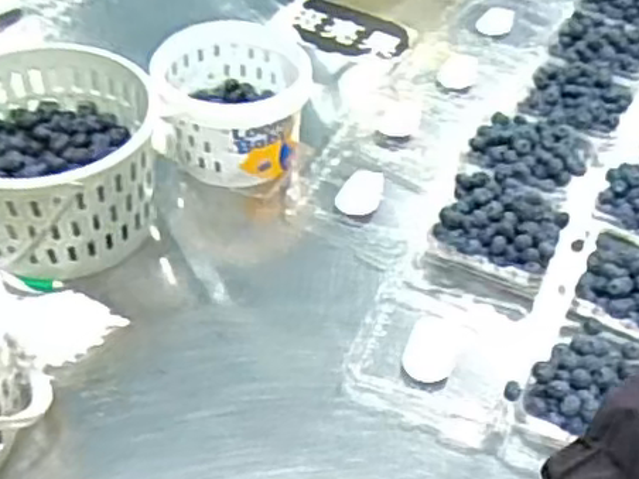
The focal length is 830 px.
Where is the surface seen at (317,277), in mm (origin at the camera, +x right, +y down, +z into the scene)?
(-1, 33, 722)

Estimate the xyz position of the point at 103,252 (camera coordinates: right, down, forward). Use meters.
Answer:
(-0.177, 0.011, 0.711)

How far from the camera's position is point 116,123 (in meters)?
0.783

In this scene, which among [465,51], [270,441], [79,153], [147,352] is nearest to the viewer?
[270,441]

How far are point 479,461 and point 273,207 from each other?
321 mm

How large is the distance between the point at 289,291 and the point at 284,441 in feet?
0.476

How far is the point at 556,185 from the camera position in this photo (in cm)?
77.1

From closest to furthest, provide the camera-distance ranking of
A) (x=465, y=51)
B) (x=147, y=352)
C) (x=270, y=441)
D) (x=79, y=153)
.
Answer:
(x=270, y=441) < (x=147, y=352) < (x=79, y=153) < (x=465, y=51)

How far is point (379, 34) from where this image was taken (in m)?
1.008

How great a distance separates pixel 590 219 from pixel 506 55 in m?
0.311

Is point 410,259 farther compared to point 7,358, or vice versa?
point 410,259

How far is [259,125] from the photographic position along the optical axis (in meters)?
0.759

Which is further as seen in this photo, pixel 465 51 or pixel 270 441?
pixel 465 51

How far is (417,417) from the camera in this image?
62.3cm

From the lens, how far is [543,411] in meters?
0.598

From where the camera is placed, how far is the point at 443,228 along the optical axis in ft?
2.376

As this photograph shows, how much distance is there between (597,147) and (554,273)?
199 millimetres

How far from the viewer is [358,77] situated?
92.2 cm

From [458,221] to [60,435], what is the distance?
364mm

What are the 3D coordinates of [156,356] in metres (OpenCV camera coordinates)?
(-0.127, 0.093, 0.666)

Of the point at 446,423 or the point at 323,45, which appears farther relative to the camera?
the point at 323,45

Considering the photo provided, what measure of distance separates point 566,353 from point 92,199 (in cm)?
38.7

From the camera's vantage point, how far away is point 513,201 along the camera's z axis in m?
0.735
